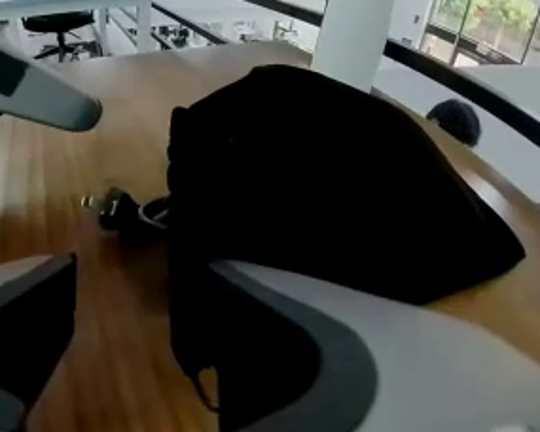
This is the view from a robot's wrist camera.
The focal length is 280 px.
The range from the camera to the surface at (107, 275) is 0.16 m.
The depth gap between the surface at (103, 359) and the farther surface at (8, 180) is 0.03 m.
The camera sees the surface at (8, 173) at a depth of 0.17 m.
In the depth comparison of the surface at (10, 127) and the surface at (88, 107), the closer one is the surface at (88, 107).
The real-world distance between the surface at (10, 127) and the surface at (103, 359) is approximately 0.25 m.
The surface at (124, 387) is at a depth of 0.13 m.
